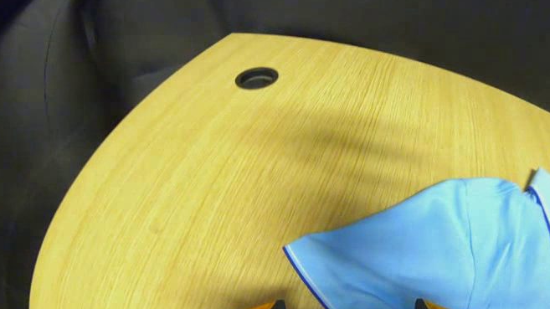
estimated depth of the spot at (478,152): 22.6 cm
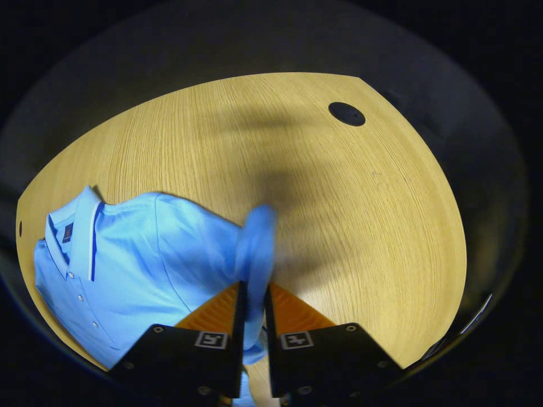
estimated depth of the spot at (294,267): 13.8 cm
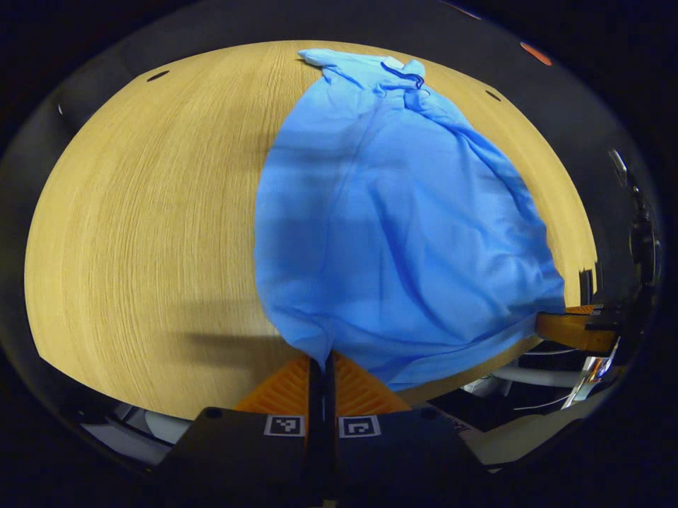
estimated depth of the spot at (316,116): 19.2 cm
